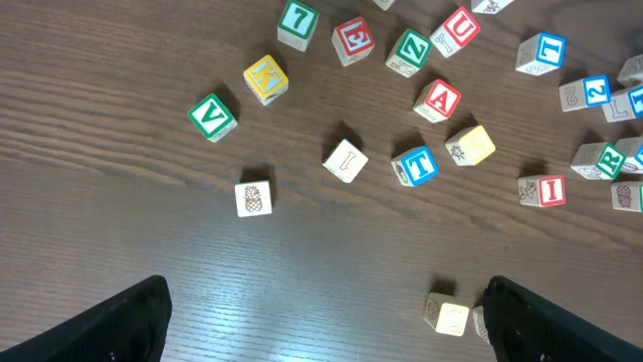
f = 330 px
Could you tell me whether the pineapple block near [253, 199] would fit into a gap 0.06 m wide? (yes/no)
Yes
The pineapple block near [253, 199] to the yellow block near [478, 147], how far? Measure in metres. No need to be exact. Number only.
0.22
How wide should I open the fingers to get around the yellow-topped cube near [266, 79]? Measure in metres. No need to be exact. Number only.
0.03
Looking at the yellow block near [478, 147], how wide is it? Measure in metres. No need to be exact. Number only.
0.03
